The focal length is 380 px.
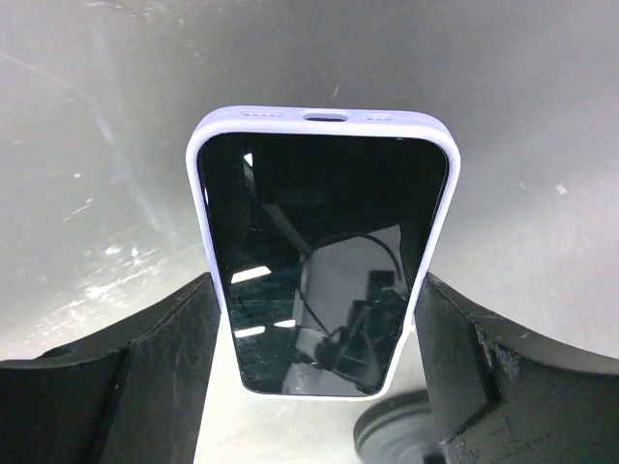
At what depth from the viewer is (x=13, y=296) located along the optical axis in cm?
19.8

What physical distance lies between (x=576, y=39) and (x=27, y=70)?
0.199 m

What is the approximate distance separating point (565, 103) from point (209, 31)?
13.9 centimetres

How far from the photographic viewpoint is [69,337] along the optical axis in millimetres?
219

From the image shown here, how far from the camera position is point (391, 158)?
101 mm

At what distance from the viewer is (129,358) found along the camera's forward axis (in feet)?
0.246

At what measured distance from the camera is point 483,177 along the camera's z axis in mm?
167

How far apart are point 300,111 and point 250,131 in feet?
0.051

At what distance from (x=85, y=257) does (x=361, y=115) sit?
0.157 metres

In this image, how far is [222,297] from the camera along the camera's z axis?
13.7cm

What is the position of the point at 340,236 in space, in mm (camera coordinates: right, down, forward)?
(8, 1, 119)

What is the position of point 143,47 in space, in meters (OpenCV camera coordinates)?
(-0.060, -0.065, 0.132)

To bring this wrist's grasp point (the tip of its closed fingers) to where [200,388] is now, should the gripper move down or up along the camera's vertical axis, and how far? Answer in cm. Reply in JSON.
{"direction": "down", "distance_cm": 3.0}

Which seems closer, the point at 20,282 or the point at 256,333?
the point at 256,333

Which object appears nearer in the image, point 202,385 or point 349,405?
point 202,385

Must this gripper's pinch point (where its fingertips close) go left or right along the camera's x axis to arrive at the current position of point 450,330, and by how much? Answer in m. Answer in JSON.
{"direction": "right", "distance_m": 0.036}

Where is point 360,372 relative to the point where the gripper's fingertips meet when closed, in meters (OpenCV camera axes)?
(0.020, 0.044, 0.021)

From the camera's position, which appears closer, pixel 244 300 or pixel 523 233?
pixel 244 300

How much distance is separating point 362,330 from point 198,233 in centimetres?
8.8

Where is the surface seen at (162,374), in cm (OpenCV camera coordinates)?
(-3.6, 3.4, 9.0)

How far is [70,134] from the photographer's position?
149 mm

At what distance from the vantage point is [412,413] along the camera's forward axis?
25.5 cm

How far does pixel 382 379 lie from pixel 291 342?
1.99 inches

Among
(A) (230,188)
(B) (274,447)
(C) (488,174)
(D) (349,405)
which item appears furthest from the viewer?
(B) (274,447)

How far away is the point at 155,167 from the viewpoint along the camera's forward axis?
15.9 centimetres

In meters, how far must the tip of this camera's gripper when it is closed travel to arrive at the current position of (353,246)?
0.034

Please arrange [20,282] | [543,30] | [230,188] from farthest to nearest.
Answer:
[20,282] > [543,30] > [230,188]
